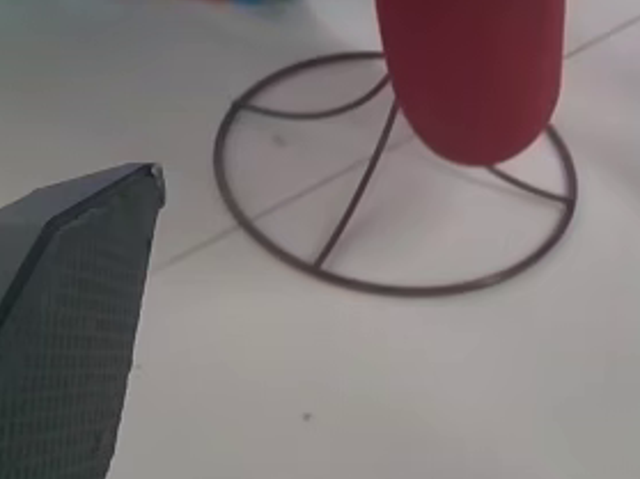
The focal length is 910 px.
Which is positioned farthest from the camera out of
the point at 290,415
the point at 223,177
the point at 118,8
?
the point at 118,8

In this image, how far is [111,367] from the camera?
90 mm

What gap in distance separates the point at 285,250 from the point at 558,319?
101mm

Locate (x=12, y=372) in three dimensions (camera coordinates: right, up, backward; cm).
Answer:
(-2.2, -1.0, -7.0)

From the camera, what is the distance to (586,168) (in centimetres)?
37.9

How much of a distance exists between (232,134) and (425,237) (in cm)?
9.4

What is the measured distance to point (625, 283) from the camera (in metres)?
0.334

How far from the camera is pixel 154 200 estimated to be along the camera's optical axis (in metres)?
0.103

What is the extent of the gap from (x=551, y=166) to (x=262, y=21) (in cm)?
16.2

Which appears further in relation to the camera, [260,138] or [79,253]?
[260,138]

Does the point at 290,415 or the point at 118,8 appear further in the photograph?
the point at 118,8

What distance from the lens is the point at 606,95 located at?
417 millimetres

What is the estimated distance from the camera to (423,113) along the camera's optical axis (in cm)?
28.6

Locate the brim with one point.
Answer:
(471,30)

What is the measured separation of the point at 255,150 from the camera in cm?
37.4

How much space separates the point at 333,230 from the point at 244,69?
109 millimetres

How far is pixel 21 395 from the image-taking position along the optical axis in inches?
2.80

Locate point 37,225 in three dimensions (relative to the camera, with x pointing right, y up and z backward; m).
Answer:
(-0.024, 0.001, -0.079)
